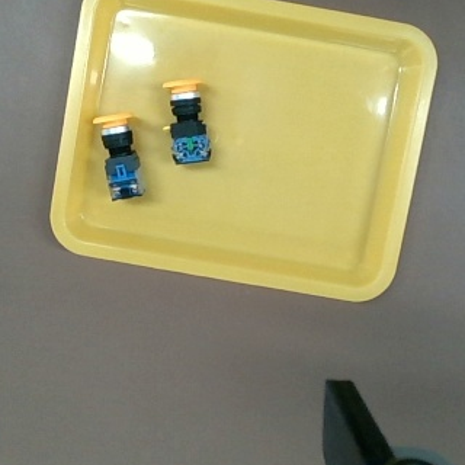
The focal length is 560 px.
forward gripper travel left to the yellow tray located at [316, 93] ... 398 mm
the yellow tray horizontal offset from tool tip ... Right: 126 mm
fingers-to-yellow tray vertical offset, tool frame ... Up: 105 mm
